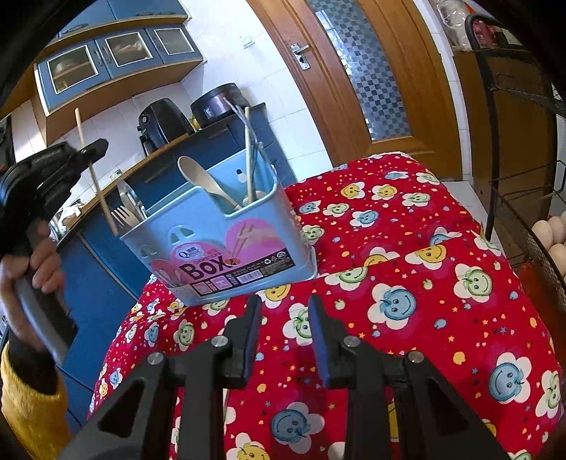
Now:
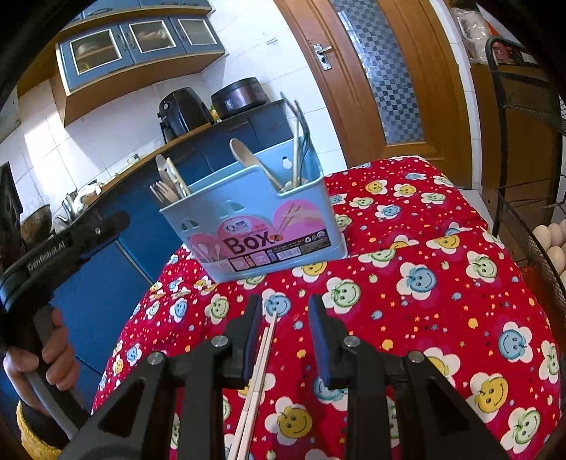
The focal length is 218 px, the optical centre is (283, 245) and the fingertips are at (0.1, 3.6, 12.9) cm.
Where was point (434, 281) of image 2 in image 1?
[413, 305]
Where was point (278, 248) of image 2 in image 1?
[237, 272]
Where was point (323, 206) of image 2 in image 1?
[280, 223]
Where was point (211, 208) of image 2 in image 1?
[163, 234]
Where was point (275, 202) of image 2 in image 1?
[224, 224]
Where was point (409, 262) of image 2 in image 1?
[383, 283]
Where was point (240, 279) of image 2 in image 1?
[205, 304]
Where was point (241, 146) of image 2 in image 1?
[191, 163]
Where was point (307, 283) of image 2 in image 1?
[269, 310]
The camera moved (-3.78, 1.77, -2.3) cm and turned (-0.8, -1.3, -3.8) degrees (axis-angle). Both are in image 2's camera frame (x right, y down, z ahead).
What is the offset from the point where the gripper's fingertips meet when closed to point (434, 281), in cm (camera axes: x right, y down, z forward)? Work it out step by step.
In image 1: (413, 305)
Lens distortion: too large to triangulate
Depth by eye ≈ 16.1 cm
Right of the camera ≈ 13.7 cm
Down from the camera ≈ 3.2 cm
From the fingertips = (right, down, depth) − fingertips = (13.7, 3.2, 16.1) − (0.1, 3.6, 12.9) = (13.6, -0.4, 3.2) cm
Would the fingertips close on that exact spot? no
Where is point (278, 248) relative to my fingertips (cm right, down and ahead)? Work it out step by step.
In image 1: (237, 272)
Lens distortion: small
Corrected for the turn = (237, 272) rotated by (0.8, 1.3, 3.8) degrees = (241, 266)
Shift in x = 241 − 278 = -37 px
Pixels from centre = 241 − 283 = -42 px
Depth = (focal length × move right − pixels from centre × move ahead) ÷ shift = (218 × (-3.78) − (-42) × (-2.3)) ÷ (-37) = (-824.04 − 96.6) ÷ (-37) = -920.64 ÷ (-37) = 24.9 cm
Right of the camera = (x − centre x) × depth ÷ focal length = (278 − 283) × 24.9 ÷ 218 = -0.6 cm
Down from the camera = (y − centre y) × depth ÷ focal length = (248 − 245) × 24.9 ÷ 218 = 0.3 cm
From the fingertips = (right, down, depth) − fingertips = (-0.6, 0.3, 24.9) − (0.1, 3.6, 12.9) = (-0.7, -3.3, 12.0) cm
Would the fingertips close on that exact spot? no
